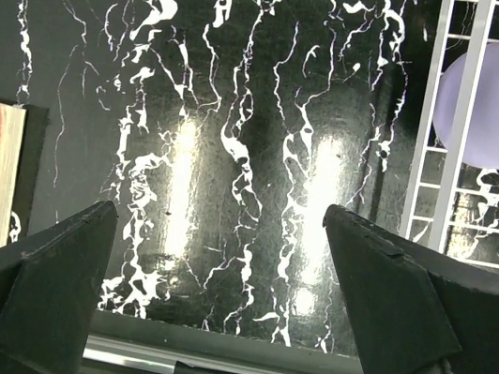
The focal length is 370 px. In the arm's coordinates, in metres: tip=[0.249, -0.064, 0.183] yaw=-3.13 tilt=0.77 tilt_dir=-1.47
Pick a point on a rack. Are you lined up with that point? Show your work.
Rack: pixel (441, 222)
Spot straight below the gripper: (240, 164)
Gap right in the image ≈ 0.121 m
Gap up in the image ≈ -0.020 m
Image right, in the arm's axes = (cos(yaw), sin(yaw)) = (cos(-3.13), sin(-3.13)) = (-1.000, -0.012)
Image up, in the arm's axes = (-sin(yaw), cos(yaw)) = (0.012, -1.000)
Move = gap right × image right + gap up × image up = 0.121 × (-1.000, -0.012) + (-0.020) × (0.012, -1.000) = (-0.121, 0.019) m
New position = tip + move = (0.249, -0.064) + (-0.121, 0.019) = (0.128, -0.045) m
Distance to move = √((-0.121)² + 0.019²) = 0.122 m
Lined up (within 0.02 m)? 0.122 ≥ 0.02, so no
